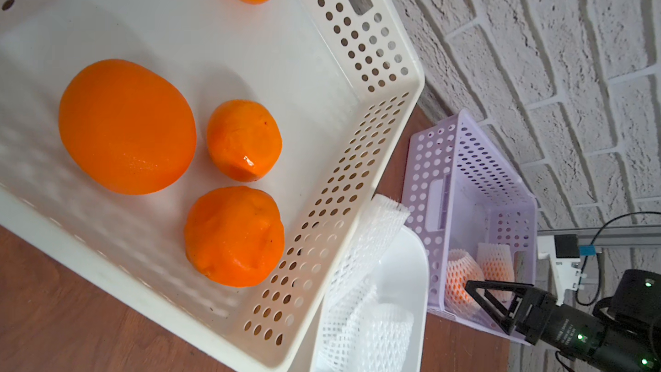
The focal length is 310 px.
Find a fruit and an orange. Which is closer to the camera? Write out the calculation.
Fruit: pixel (244, 140), depth ≈ 23.7 cm
Orange: pixel (128, 130), depth ≈ 17.9 cm
Comparison: 17.9 < 23.7
Answer: orange
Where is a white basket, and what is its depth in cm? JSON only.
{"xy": [137, 2], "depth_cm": 23.6}
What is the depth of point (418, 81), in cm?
34.1
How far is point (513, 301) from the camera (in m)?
0.455
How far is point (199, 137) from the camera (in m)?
0.261
